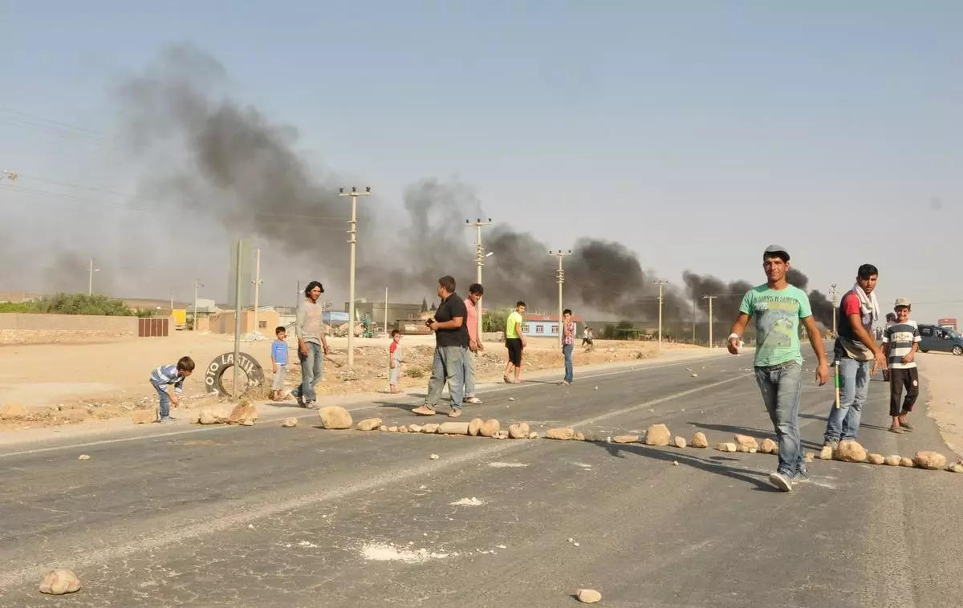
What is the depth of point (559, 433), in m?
9.039
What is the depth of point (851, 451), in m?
7.930
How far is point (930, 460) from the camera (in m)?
7.609
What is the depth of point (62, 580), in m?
3.742
